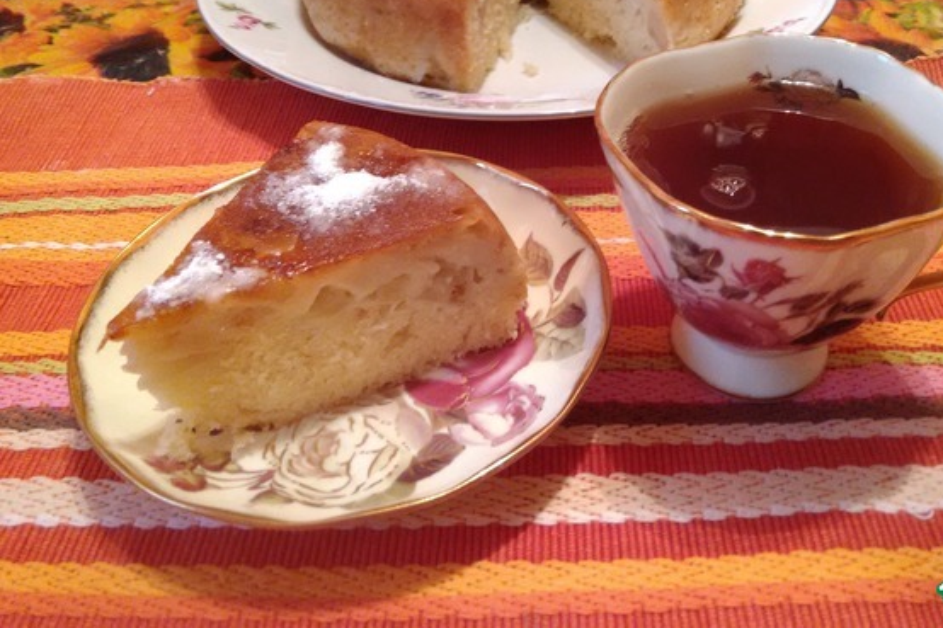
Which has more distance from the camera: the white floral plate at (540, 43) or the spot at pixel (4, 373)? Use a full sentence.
As for the spot at pixel (4, 373) and the white floral plate at (540, 43), the farther away is the white floral plate at (540, 43).
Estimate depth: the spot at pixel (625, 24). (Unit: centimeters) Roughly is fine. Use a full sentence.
The spot at pixel (625, 24) has a depth from the camera of 56 cm.
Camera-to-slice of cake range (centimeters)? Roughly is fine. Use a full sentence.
The slice of cake has a depth from the camera of 38 cm.
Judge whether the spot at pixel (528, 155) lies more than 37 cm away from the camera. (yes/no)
yes
